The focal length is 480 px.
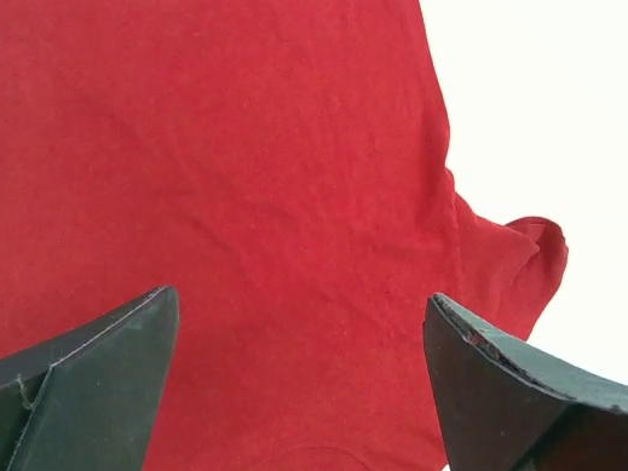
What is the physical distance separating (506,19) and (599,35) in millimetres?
172

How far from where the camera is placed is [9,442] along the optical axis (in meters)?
0.069

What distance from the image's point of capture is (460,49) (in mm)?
463

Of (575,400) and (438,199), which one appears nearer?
(575,400)

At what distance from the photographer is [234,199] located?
33.9cm

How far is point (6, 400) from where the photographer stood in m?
0.068

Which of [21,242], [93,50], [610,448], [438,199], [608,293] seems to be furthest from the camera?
[608,293]

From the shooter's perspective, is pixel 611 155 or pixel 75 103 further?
pixel 611 155

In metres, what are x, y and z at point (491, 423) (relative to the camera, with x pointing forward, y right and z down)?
(0.090, 0.034, 0.036)

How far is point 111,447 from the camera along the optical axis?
103 mm

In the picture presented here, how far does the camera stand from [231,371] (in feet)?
1.078

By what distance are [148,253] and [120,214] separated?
0.030 meters

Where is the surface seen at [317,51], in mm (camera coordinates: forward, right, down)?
(383, 3, -147)

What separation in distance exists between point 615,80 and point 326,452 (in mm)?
565

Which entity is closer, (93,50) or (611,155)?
(93,50)

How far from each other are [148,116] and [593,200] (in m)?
0.496

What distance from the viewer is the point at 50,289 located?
27.9 cm

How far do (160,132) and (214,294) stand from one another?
115 millimetres

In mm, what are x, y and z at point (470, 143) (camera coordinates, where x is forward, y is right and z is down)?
(460, 150, -88)

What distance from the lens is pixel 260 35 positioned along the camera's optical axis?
35.9 centimetres

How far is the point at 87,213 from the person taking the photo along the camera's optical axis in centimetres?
29.2

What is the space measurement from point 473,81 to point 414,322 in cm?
24.4

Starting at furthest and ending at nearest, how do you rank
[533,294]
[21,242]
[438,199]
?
[533,294], [438,199], [21,242]
